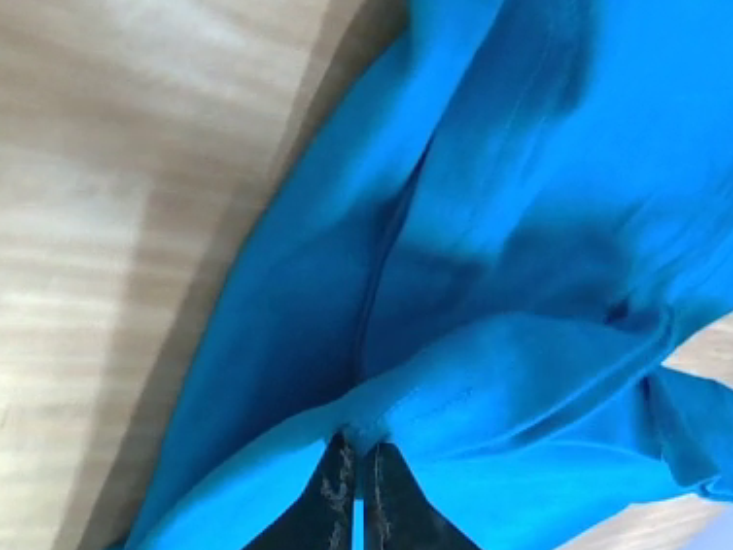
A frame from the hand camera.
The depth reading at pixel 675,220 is 24 centimeters.
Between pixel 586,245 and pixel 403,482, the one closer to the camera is pixel 403,482.
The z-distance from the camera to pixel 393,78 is 15 centimeters.
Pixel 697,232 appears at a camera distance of 24 centimeters.
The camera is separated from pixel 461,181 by 17 centimeters.
